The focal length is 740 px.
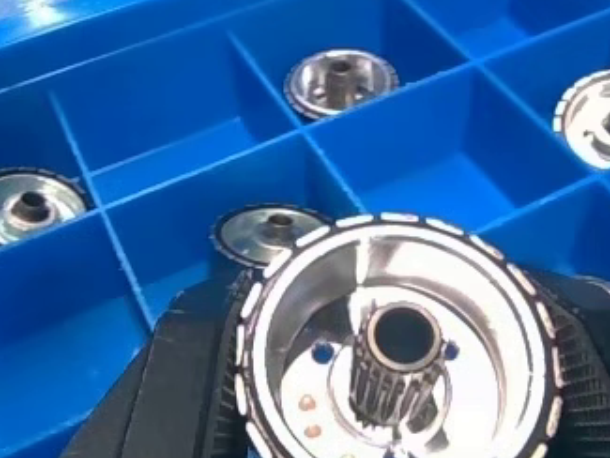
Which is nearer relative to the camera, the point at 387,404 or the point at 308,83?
the point at 387,404

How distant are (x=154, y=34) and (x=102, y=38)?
15 millimetres

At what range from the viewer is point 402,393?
7.8 centimetres

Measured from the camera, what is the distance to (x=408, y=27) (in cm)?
22.5

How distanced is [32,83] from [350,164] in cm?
8.7

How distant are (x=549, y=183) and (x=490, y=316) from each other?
0.412 ft

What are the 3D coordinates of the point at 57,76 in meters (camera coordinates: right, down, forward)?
(-0.065, -0.040, 0.193)

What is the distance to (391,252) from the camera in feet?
0.293

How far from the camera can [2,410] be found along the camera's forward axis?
0.586 ft

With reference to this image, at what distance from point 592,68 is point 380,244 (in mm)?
169

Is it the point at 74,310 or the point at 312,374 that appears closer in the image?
the point at 312,374

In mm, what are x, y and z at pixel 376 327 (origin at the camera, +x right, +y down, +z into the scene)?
(8, 11, 80)

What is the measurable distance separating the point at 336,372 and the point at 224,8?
14.8 centimetres

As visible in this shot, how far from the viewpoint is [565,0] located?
0.236 meters

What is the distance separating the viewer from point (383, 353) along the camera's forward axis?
0.257ft

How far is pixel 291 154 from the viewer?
19.0cm

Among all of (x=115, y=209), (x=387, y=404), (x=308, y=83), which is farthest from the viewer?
(x=308, y=83)

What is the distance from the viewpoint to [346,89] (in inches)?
8.65

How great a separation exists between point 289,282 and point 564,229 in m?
0.121

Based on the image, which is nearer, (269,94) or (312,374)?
(312,374)

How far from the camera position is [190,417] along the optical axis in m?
0.069

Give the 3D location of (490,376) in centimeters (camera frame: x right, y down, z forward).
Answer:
(2.0, 1.6, 8.2)

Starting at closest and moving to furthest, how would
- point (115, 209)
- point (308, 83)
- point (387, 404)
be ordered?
point (387, 404)
point (115, 209)
point (308, 83)
